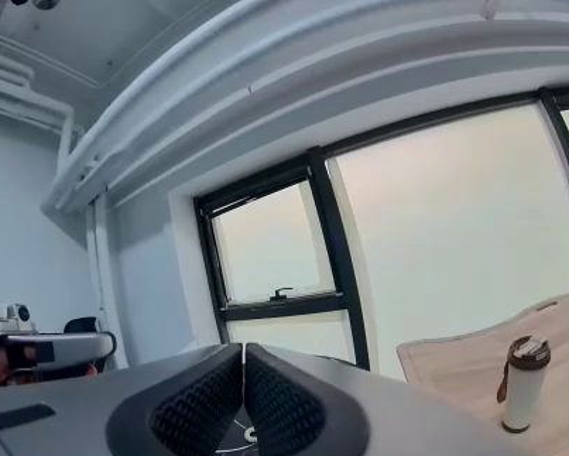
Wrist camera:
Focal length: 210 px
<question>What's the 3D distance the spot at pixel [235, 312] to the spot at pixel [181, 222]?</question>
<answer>Roughly 0.71 m</answer>
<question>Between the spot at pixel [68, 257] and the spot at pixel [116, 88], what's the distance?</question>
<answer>Roughly 1.54 m</answer>
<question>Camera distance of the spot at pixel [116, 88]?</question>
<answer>Roughly 1.35 m</answer>
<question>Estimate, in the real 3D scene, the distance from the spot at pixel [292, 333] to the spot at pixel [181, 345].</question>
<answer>Roughly 0.73 m</answer>
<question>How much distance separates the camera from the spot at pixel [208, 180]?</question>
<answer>Roughly 1.26 m</answer>
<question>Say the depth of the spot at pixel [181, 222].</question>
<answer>Roughly 1.30 m</answer>
